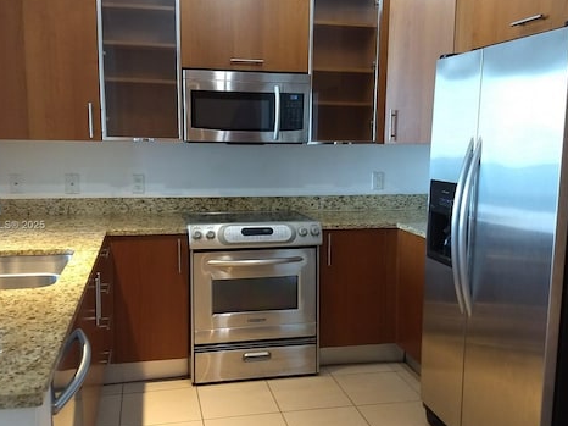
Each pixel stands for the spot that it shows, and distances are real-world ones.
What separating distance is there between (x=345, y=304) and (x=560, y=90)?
1886 mm

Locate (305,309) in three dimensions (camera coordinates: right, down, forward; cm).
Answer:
(12, 54, 320)

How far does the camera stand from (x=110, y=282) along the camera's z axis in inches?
116

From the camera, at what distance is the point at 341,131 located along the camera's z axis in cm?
342

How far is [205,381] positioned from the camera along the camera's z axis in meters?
3.09

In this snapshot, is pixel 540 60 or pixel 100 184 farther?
pixel 100 184

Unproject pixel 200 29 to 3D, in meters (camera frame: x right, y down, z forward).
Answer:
(-0.46, -1.00, 3.15)

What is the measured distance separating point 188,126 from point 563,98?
6.54 ft

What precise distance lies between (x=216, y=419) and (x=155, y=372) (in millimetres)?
596

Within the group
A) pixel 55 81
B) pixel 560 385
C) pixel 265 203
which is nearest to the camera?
pixel 560 385

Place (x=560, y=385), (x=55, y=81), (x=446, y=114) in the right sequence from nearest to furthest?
(x=560, y=385), (x=446, y=114), (x=55, y=81)

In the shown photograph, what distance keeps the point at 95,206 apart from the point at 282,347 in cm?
139

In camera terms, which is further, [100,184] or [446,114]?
[100,184]

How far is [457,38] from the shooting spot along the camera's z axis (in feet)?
10.7

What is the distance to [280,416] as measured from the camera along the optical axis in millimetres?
2750

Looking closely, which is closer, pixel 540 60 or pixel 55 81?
pixel 540 60

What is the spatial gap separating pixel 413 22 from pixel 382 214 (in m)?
1.16

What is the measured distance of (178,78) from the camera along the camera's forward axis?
317 centimetres

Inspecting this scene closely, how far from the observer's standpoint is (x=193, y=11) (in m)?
3.14

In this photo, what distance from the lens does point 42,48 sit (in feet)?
9.91

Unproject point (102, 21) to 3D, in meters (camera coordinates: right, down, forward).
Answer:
(-0.97, -1.02, 3.09)

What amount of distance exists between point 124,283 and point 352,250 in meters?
1.27

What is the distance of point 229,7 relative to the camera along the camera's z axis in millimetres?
3168
